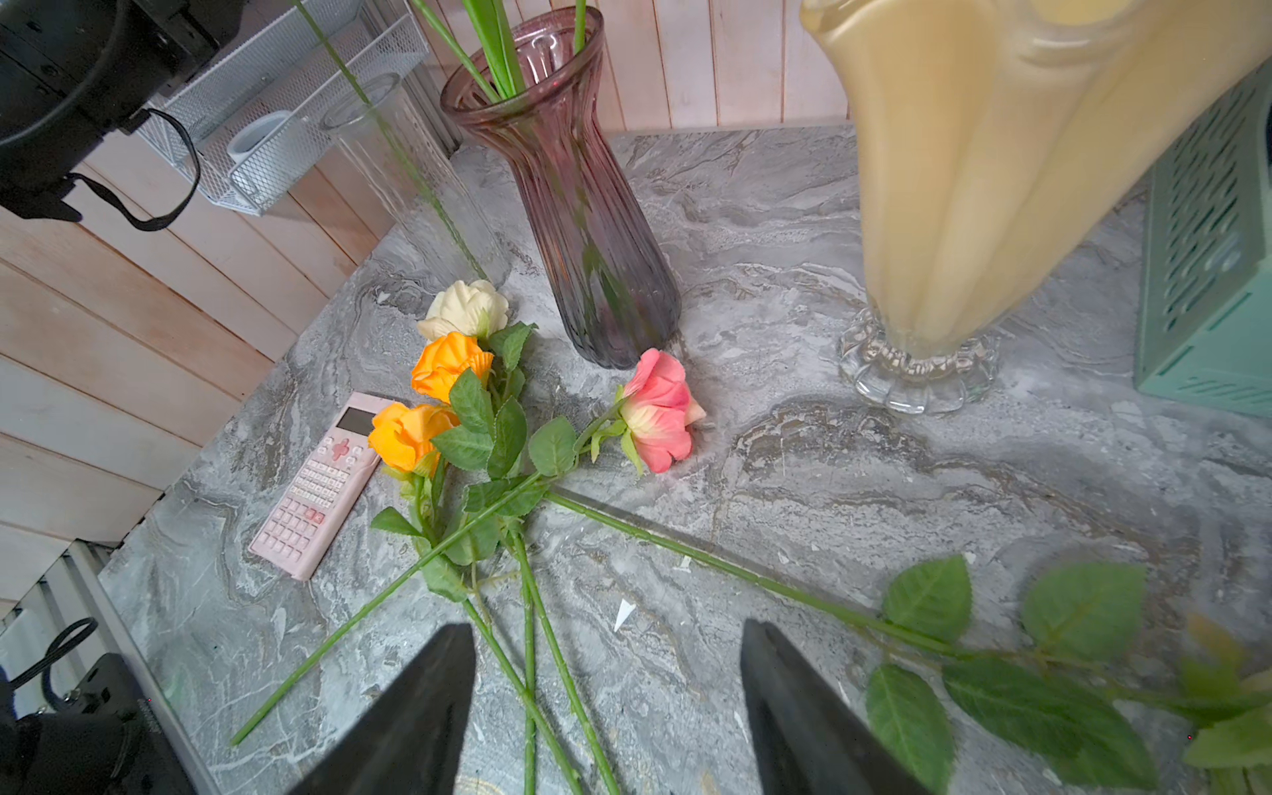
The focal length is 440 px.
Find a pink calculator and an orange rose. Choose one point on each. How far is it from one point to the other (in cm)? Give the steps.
Pink calculator: at (307, 517), depth ≈ 40.0 cm
Orange rose: at (452, 354), depth ≈ 38.2 cm
Gap across the image ≈ 19.3 cm
Depth gap = 40.0 − 38.2 = 1.8 cm
Total distance = √(gap across the image² + depth gap²) = √(19.3² + 1.8²) = 19.4 cm
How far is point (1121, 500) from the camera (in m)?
0.237
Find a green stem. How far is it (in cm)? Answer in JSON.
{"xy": [519, 542], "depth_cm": 32.2}
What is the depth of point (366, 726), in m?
0.066
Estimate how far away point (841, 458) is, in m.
0.293
